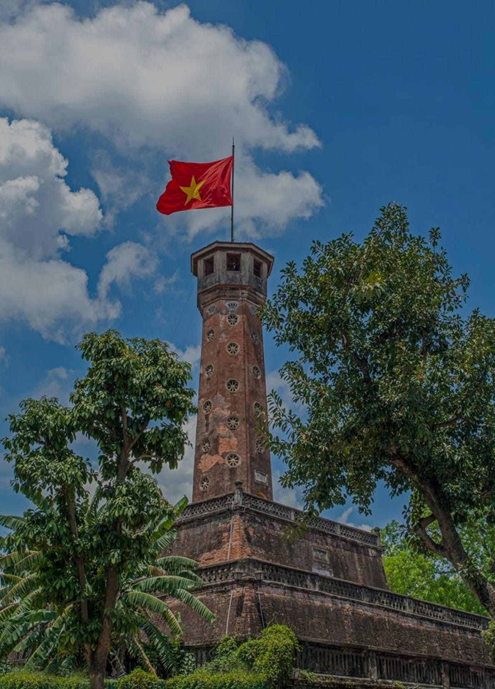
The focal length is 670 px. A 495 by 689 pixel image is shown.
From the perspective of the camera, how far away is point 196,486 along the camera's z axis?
2869 cm

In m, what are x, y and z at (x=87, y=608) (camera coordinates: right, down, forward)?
(-3.16, 5.23, 13.30)

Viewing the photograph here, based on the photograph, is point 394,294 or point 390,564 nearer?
point 394,294

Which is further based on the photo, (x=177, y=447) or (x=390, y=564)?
(x=390, y=564)

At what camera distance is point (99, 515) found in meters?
17.4

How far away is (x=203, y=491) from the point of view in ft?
92.6

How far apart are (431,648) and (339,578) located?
381 cm

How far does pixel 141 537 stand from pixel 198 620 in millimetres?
7580

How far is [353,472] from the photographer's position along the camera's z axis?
15359 millimetres

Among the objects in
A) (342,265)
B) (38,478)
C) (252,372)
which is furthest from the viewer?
(252,372)

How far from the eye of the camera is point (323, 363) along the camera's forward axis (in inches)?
616

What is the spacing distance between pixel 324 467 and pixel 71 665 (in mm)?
8922

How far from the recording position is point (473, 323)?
15.3 metres

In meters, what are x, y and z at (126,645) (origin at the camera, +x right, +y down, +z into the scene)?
(-3.30, 8.18, 18.27)

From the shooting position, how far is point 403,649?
2152 centimetres

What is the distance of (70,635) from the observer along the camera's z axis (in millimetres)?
12797

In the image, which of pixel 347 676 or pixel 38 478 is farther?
pixel 347 676

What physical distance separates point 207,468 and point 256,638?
11915 millimetres

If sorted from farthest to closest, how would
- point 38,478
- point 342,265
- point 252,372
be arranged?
point 252,372 → point 342,265 → point 38,478

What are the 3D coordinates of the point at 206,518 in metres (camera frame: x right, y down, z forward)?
(-1.42, 6.03, 23.30)

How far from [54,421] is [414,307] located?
26.4 feet

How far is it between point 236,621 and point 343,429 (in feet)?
21.9

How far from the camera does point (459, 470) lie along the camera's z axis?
1385 centimetres
